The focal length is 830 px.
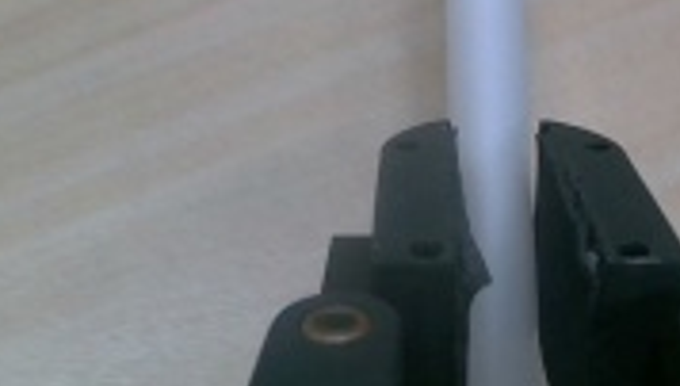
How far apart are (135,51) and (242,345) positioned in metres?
0.052

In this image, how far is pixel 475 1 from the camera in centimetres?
11.7

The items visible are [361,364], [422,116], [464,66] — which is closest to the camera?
[361,364]

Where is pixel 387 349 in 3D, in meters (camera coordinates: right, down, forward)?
(0.004, 0.013, 0.068)

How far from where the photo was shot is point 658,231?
0.078 metres

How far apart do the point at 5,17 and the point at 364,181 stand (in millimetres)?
65

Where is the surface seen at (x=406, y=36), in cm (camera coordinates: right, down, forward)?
(1.2, -2.7, 14.1)

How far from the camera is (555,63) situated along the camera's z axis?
140 millimetres

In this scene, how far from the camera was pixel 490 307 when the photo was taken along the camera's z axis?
0.314 ft

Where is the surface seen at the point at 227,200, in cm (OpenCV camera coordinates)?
(-1.7, 0.1, 12.8)

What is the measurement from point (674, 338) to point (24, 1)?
0.378ft

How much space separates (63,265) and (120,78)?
3.1 centimetres

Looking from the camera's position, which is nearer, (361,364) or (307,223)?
(361,364)

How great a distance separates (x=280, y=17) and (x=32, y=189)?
0.048 m

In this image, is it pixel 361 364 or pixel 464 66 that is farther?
pixel 464 66

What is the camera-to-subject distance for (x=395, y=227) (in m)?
0.082

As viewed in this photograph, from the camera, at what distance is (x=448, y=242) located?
79mm

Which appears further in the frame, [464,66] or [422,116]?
[422,116]

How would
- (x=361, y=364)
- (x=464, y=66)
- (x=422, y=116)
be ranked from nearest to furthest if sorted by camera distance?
1. (x=361, y=364)
2. (x=464, y=66)
3. (x=422, y=116)

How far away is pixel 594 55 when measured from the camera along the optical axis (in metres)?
0.141

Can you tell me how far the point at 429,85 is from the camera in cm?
13.6

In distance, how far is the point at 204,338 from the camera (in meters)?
0.120
